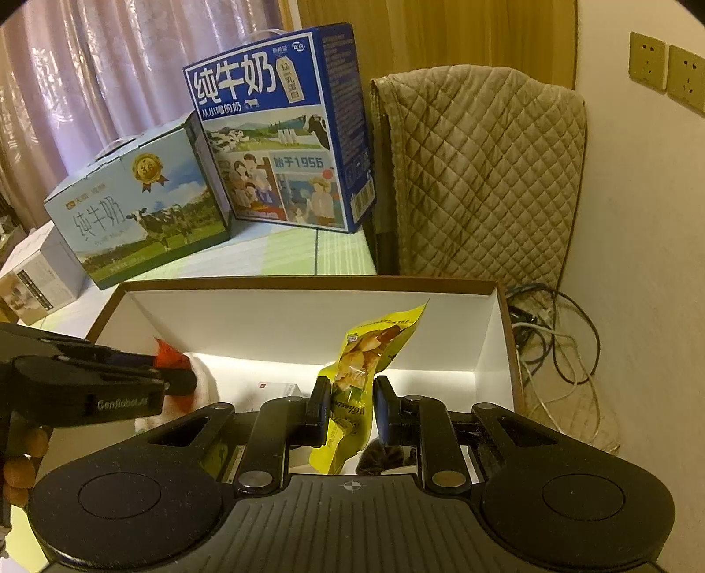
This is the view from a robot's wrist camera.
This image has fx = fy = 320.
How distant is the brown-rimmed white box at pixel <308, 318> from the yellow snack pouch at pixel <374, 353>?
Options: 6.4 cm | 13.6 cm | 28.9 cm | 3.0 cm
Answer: 13.6 cm
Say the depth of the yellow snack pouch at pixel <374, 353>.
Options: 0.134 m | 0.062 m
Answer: 0.134 m
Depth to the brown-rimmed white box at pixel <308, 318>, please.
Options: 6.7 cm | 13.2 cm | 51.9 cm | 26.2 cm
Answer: 26.2 cm
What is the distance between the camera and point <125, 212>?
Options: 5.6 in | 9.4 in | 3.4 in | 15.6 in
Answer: 15.6 in
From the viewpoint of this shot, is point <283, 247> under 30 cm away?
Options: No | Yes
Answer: No
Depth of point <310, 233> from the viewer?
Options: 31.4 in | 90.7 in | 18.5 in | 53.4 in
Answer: 18.5 in
